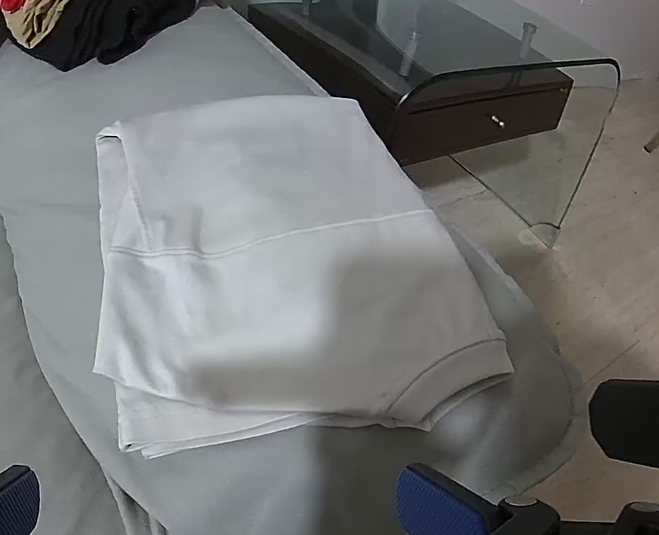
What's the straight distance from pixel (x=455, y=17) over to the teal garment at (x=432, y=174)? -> No teal garment in this image
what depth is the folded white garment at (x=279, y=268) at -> Approximately 0.321 meters
